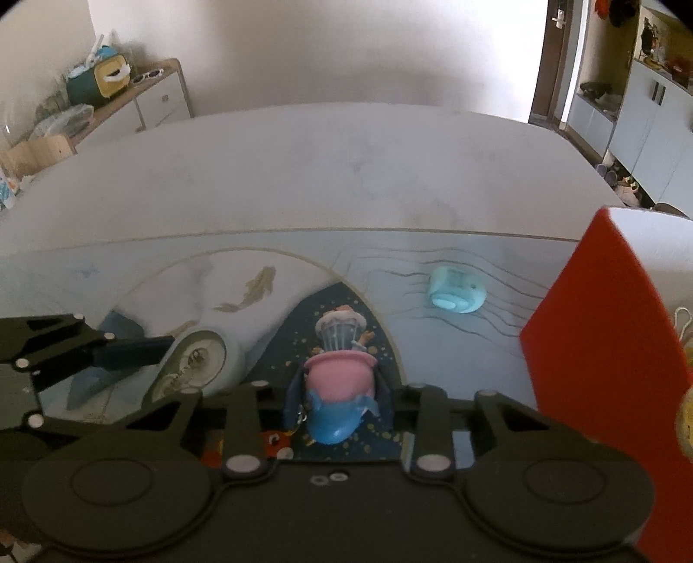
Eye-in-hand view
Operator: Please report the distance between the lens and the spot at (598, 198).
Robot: 28 centimetres
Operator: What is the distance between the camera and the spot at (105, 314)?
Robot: 22 centimetres
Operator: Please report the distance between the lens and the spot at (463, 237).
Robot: 25 centimetres
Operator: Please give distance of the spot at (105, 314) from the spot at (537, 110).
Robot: 317 centimetres
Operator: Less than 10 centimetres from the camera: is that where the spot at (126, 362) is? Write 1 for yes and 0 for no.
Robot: 0
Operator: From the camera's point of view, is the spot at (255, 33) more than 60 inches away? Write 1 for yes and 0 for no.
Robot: 0
